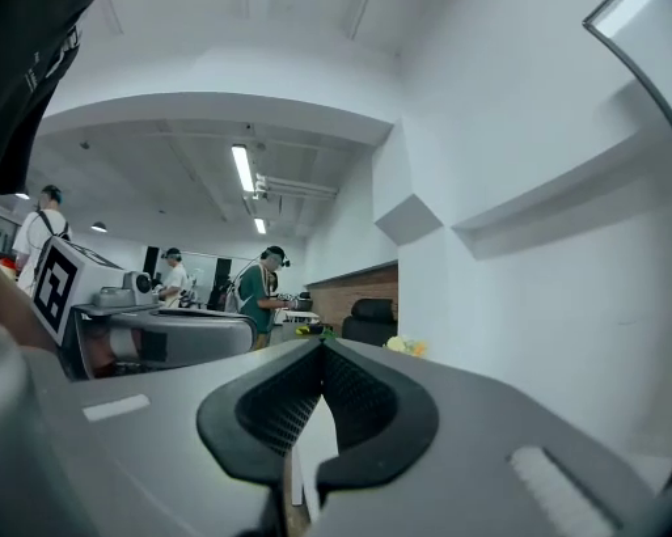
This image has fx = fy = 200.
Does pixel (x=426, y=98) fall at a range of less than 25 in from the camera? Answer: No
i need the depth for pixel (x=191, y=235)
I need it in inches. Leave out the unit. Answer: 167.5
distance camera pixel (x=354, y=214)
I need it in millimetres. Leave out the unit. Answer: 2216
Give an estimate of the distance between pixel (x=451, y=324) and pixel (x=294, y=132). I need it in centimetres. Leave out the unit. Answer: 264.5
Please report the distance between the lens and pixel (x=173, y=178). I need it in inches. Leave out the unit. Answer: 117.4
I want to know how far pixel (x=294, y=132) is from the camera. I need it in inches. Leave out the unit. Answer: 85.8
